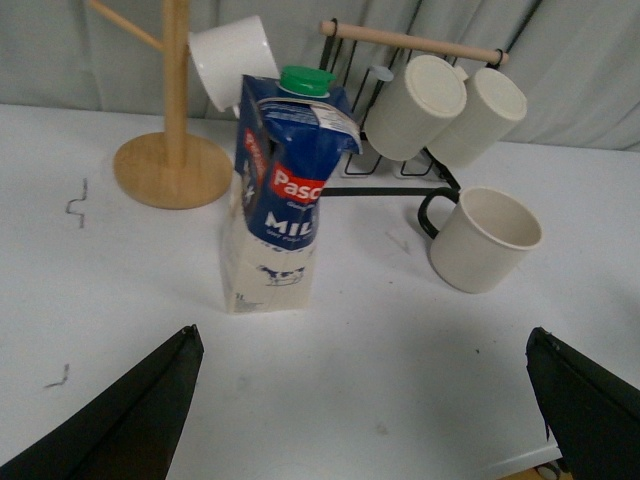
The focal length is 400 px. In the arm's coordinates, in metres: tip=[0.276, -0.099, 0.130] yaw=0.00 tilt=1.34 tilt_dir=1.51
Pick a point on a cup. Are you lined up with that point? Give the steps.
Cup: at (474, 252)
Spot straight below the gripper: below the image
Gap right in the image ≈ 0.187 m
Gap up in the image ≈ 0.221 m
Image right, in the arm's axes = (cos(yaw), sin(yaw)) = (cos(0.00), sin(0.00)) = (1.000, 0.000)
Image up, in the arm's axes = (-sin(yaw), cos(yaw)) = (0.000, 1.000)
Move = gap right × image right + gap up × image up = 0.187 × (1.000, 0.000) + 0.221 × (0.000, 1.000) = (0.187, 0.221) m
Target = tip + move = (0.276, -0.099) + (0.187, 0.221) = (0.463, 0.122) m
Distance to move = √(0.187² + 0.221²) = 0.289 m
Lined up (within 0.02 m)? 0.289 ≥ 0.02, so no
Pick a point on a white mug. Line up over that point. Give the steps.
White mug: at (425, 97)
Spot straight below the gripper: below the image
Gap right in the image ≈ 0.112 m
Gap up in the image ≈ 0.328 m
Image right, in the arm's axes = (cos(yaw), sin(yaw)) = (cos(0.00), sin(0.00)) = (1.000, 0.000)
Image up, in the arm's axes = (-sin(yaw), cos(yaw)) = (0.000, 1.000)
Move = gap right × image right + gap up × image up = 0.112 × (1.000, 0.000) + 0.328 × (0.000, 1.000) = (0.112, 0.328) m
Target = tip + move = (0.276, -0.099) + (0.112, 0.328) = (0.388, 0.229) m
Distance to move = √(0.112² + 0.328²) = 0.347 m
Lined up before the move (within 0.02 m)? 0.347 ≥ 0.02, so no
